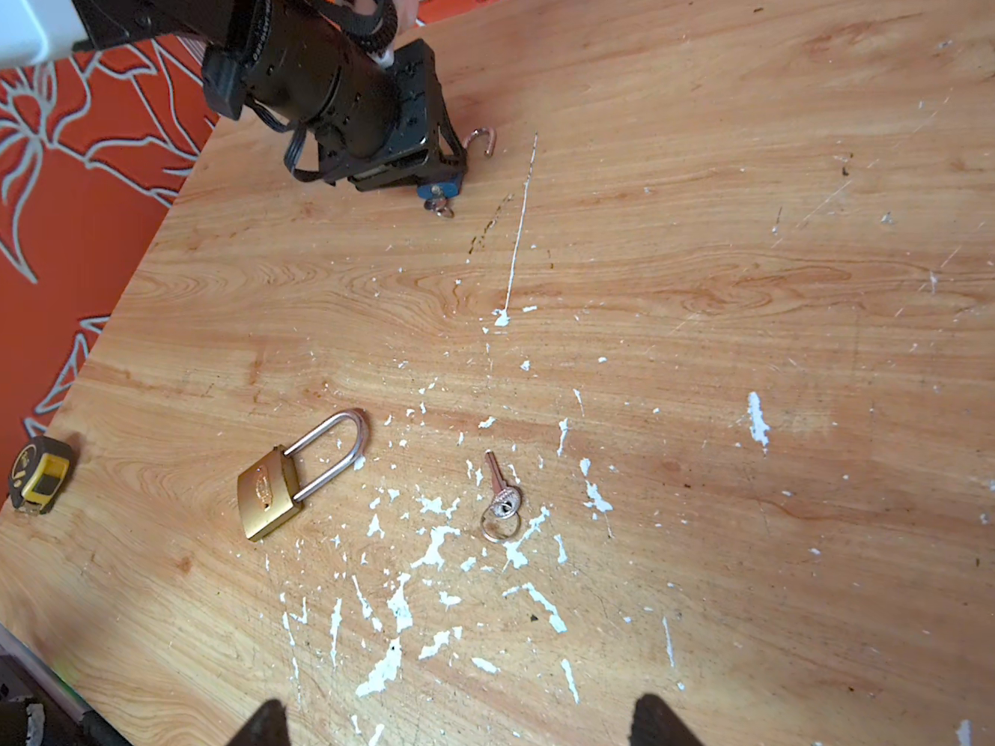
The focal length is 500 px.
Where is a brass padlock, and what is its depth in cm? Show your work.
Pixel: (271, 494)
Opposite edges: (240, 516), (363, 417)
Apparent span = √((363 − 240)² + (516 − 417)²) = 158 px
True span ≈ 11.5 cm
Depth = focal length × true span / apparent span = 500 × 11.5 / 158 = 36.4 cm
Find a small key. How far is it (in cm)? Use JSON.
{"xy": [505, 503], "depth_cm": 30.4}
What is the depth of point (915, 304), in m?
0.25
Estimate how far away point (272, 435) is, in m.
0.42
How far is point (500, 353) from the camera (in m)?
0.35
